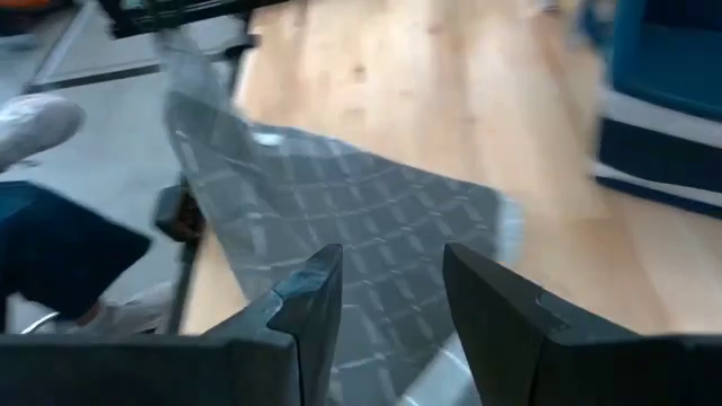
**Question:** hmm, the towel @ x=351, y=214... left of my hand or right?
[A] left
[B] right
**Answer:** [A]

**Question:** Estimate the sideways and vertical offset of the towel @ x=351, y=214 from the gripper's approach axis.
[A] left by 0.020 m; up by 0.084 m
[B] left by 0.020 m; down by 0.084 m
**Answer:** [B]

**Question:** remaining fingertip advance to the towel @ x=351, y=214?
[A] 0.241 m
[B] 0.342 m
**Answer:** [A]

